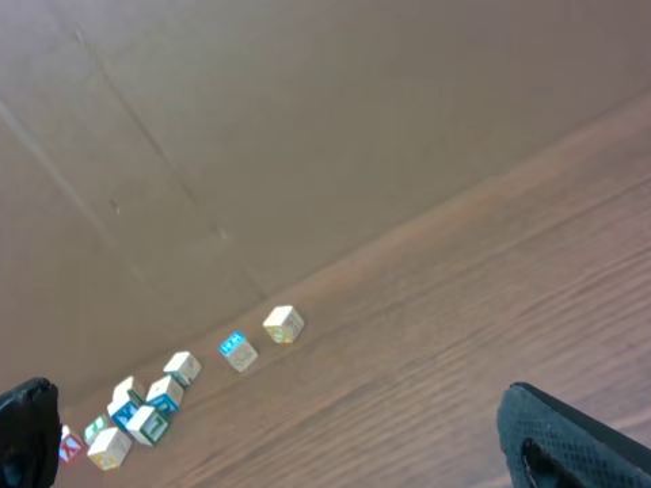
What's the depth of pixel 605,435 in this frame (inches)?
2.8 in

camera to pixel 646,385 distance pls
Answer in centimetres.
26.7 cm

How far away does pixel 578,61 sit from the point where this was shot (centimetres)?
54.6 cm

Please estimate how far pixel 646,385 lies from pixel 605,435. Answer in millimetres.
247 mm

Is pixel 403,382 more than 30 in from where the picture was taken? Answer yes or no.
No

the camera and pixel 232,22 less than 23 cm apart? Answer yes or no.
No

